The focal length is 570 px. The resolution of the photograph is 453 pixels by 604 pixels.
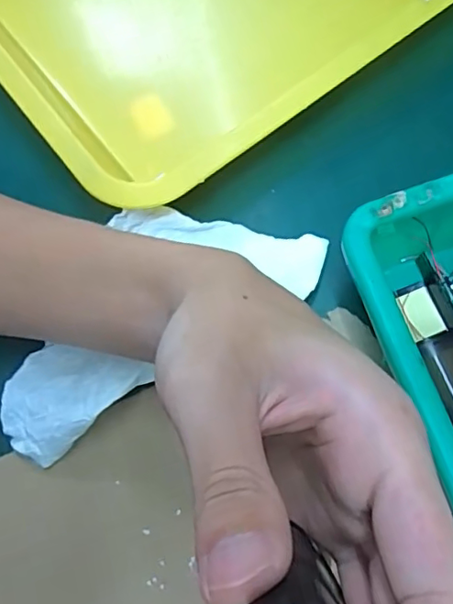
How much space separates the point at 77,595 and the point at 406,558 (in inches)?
7.54

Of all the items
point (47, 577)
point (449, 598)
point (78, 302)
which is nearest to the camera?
point (449, 598)

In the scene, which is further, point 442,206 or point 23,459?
point 23,459

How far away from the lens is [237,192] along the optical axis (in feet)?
1.037

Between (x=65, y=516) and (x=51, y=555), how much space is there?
0.017 metres

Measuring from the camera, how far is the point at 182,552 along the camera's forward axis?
0.269 meters

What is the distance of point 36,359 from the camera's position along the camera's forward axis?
29.8 cm

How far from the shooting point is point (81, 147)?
318 millimetres

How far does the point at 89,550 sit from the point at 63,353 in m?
0.093

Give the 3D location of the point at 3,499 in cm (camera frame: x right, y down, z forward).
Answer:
(-10.1, 9.1, 28.4)

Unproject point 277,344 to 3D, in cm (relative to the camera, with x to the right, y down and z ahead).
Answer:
(1.5, 1.2, 15.8)

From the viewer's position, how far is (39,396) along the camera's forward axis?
0.281 meters

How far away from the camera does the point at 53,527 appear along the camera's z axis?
27.8 centimetres

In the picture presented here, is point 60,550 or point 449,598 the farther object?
point 60,550

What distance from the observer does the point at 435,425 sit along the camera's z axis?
21.8cm

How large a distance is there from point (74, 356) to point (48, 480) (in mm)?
59

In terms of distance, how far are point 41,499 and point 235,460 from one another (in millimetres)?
182

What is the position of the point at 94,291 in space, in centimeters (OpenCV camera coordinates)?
(-4.9, -0.4, 22.6)

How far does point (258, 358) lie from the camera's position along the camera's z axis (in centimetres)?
15.7

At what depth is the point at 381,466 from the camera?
0.132m

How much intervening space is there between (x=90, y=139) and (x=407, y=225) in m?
0.181

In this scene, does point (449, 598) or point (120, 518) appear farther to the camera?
point (120, 518)

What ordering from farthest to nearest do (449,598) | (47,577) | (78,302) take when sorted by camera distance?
(47,577) → (78,302) → (449,598)
